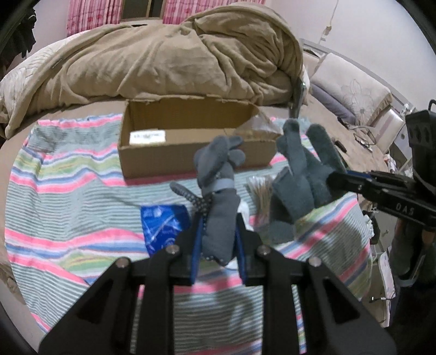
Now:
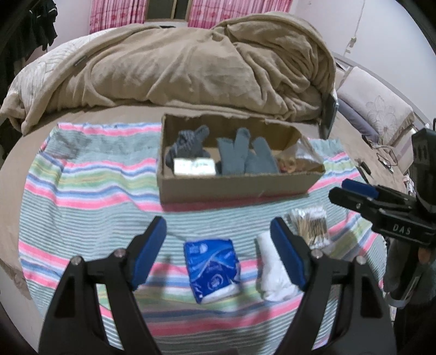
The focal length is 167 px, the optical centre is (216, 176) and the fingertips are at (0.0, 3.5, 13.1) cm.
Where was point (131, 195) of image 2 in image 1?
[98, 174]
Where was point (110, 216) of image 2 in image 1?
[80, 194]
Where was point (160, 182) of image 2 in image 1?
[119, 155]
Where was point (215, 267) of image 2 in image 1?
[169, 231]
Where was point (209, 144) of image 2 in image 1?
[170, 125]
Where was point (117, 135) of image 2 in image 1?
[89, 126]
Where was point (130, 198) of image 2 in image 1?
[97, 176]
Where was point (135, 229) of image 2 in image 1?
[100, 202]
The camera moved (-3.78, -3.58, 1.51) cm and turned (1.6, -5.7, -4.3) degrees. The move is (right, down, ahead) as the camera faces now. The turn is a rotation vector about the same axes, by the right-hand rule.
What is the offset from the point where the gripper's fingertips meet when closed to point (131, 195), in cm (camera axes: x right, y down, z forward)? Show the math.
Same point in image 1: (98, 174)
Lens distortion: too large to triangulate
Depth by eye ≈ 21.4 cm
Right of the camera ≈ -12.1 cm
Down from the camera ≈ 2.6 cm
From the fingertips = (right, down, depth) - fingertips = (-12.1, 2.6, 21.4) - (0.0, 3.5, 13.1) = (-12.1, -0.9, 8.3) cm
Between the fingers? no
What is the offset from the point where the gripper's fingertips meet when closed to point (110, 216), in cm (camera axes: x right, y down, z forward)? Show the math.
Same point in image 1: (80, 194)
Lens distortion: too large to triangulate
Depth by eye ≈ 18.2 cm
Right of the camera ≈ -13.9 cm
Down from the camera ≈ 5.2 cm
From the fingertips = (right, down, depth) - fingertips = (-13.9, 5.2, 18.2) - (0.0, 3.5, 13.1) = (-13.9, 1.7, 5.1) cm
Between the fingers? no
